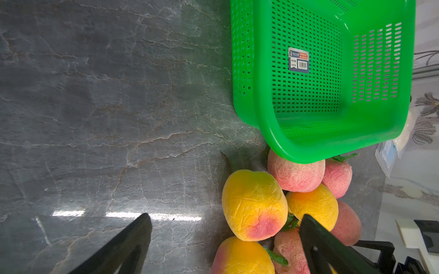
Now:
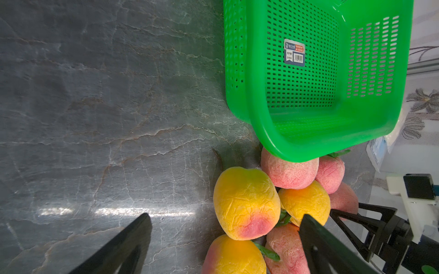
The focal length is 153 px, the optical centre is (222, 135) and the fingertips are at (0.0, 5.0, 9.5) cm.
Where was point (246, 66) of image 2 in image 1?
[254, 74]
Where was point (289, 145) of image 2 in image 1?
[295, 147]
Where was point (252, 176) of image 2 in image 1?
[260, 178]
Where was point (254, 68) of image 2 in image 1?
[261, 75]
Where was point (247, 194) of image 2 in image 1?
[255, 195]
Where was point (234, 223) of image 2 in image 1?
[243, 223]
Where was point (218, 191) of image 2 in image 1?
[226, 193]
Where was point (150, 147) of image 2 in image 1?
[163, 150]
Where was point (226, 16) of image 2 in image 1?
[234, 28]
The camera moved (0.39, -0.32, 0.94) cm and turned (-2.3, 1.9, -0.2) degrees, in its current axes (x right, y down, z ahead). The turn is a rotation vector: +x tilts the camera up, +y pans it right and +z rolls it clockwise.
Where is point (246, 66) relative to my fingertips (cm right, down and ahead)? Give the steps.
Same point in image 1: (254, 74)
Lens distortion: small
With the camera's turn undone = (254, 74) rotated by (2.3, -1.9, 0.2) degrees = (249, 67)
Shift in x = 249 − 246 = 3 px, too small to triangulate
Depth ≈ 10.9 cm
Right of the camera ≈ 1.7 cm
Down from the camera ≈ -4.6 cm
From the fingertips = (right, down, depth) − fingertips = (1.7, -4.6, 10.9) − (0.0, 5.0, 9.5) = (1.7, -9.6, 1.4) cm
Between the fingers? no
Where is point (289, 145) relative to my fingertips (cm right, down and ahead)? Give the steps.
Same point in image 1: (295, 147)
Lens distortion: small
With the camera's turn undone = (295, 147) rotated by (2.3, -1.9, 0.2) degrees = (289, 141)
Shift in y = 141 − 145 = -4 px, too small to triangulate
Depth ≈ 12.8 cm
Right of the camera = (x − centre x) × depth ÷ focal length = (289 − 222) × 12.8 ÷ 153 = 5.6 cm
Down from the camera = (y − centre y) × depth ÷ focal length = (145 − 135) × 12.8 ÷ 153 = 0.8 cm
From the fingertips = (right, down, depth) − fingertips = (5.6, 0.8, 12.8) − (0.0, 5.0, 9.5) = (5.6, -4.2, 3.3) cm
Between the fingers? no
